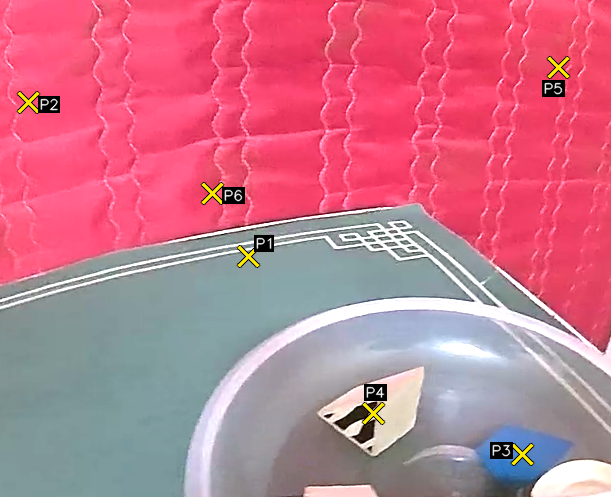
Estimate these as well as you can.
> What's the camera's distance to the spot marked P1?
0.397 metres.
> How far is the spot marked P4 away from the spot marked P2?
0.361 metres.
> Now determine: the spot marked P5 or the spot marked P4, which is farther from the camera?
The spot marked P5.
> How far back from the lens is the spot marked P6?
0.442 metres.
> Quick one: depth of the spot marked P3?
0.184 metres.
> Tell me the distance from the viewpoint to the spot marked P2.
0.352 metres.
